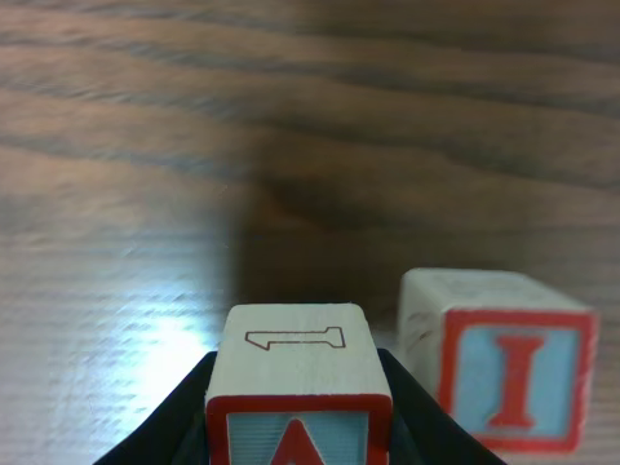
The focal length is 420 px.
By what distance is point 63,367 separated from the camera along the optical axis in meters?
0.113

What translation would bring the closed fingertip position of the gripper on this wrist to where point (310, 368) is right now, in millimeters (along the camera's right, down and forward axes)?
(4, -11, -22)

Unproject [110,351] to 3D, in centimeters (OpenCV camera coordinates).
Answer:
(-5.5, 3.3, 11.2)

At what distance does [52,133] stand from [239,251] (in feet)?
0.187

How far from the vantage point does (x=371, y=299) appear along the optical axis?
111 mm

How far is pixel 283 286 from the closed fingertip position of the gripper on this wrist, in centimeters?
2.6

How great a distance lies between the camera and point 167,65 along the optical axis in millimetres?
103

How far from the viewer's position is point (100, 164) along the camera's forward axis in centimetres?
10.5

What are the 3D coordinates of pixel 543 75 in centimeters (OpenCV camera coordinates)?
(5.7, -3.9, 10.4)

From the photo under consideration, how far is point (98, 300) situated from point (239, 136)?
5.8 centimetres

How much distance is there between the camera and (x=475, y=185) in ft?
0.354

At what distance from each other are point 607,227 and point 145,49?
0.126m

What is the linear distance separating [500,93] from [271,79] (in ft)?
0.186

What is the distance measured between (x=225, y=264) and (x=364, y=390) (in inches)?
2.15

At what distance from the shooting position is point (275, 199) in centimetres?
10.7

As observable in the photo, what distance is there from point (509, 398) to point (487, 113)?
0.066 m

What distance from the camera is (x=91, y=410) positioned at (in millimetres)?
115

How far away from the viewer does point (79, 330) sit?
0.111m

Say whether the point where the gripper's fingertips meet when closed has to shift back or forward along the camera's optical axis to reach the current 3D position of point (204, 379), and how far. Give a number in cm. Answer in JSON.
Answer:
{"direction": "back", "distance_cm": 1.7}

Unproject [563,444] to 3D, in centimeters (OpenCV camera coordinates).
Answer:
(5.0, 4.2, 8.5)

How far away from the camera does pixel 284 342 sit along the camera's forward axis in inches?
3.17

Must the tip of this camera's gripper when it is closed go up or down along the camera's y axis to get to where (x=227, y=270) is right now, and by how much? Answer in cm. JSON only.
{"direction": "up", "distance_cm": 2.4}
